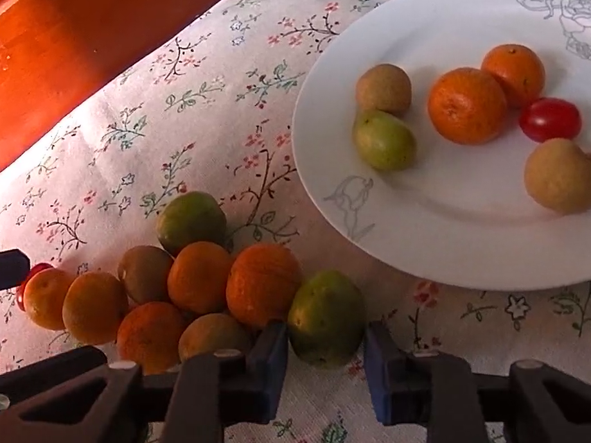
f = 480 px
Suppose the red cherry tomato @ (545, 119) and a cup placed at the exact middle of the image trade positions. Which way does the cup travel, right or left?
right

Explaining to a person looking back at the camera: is the red cherry tomato @ (545, 119) on their left or right relative to the green fruit @ (327, 311)?
left

